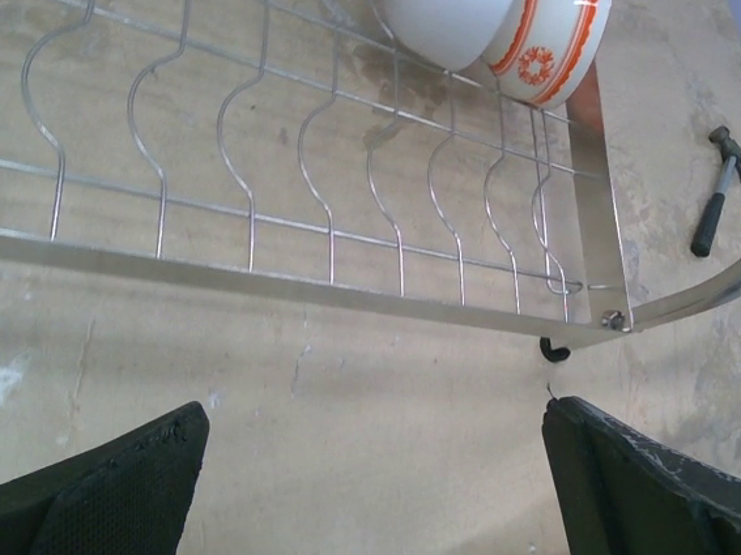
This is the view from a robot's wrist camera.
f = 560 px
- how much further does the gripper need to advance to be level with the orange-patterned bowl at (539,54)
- Around 0.242 m forward.
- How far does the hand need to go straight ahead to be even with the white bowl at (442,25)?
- 0.238 m in the pointing direction.
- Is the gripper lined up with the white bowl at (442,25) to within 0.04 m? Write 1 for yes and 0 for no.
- 1
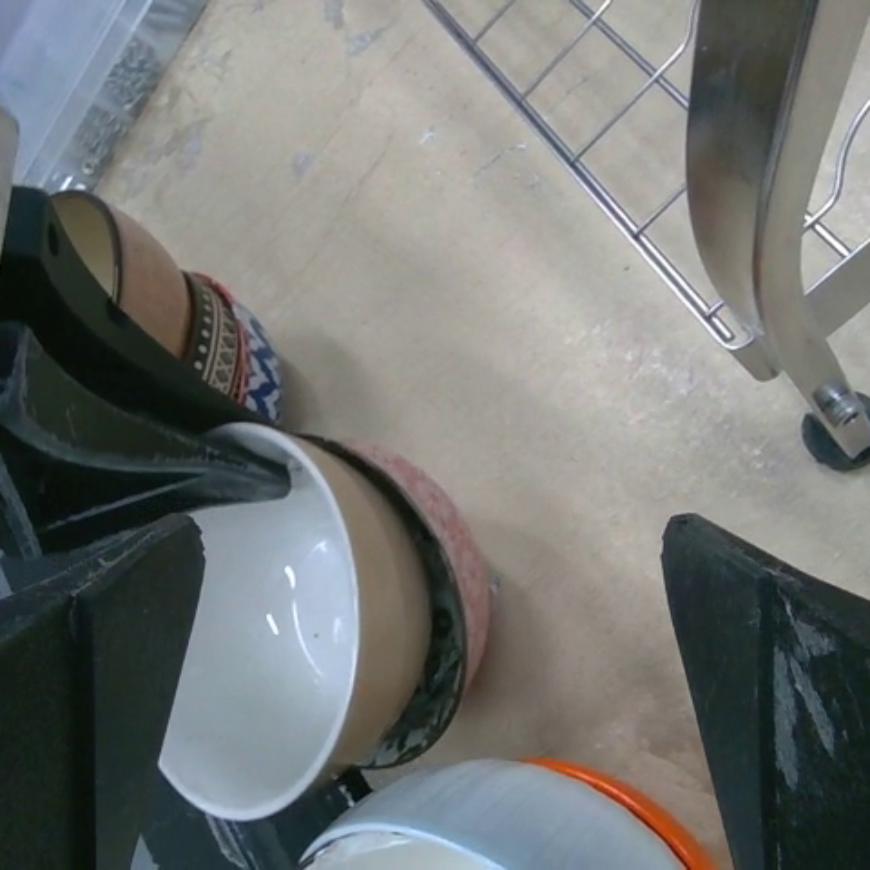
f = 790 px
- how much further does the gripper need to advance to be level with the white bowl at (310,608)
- Around 0.050 m forward.
